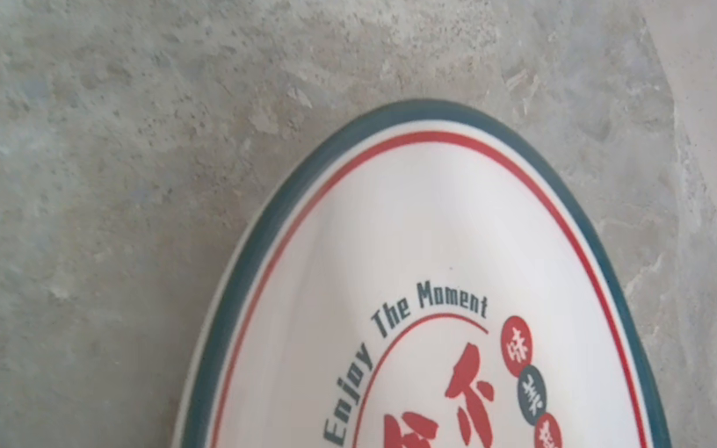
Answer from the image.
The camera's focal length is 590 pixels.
From the viewpoint of this shot, is point column 418, row 76 under 10 cm away? Answer yes or no.
Answer: No
What's the camera depth reading for point column 318, row 369 in cm?
Answer: About 13.2 cm
How far from the camera would you say point column 213, row 151 is in cm?
Answer: About 15.1 cm
How far is point column 132, row 296 from me, looking through this camera in cm?
Answer: About 12.7 cm
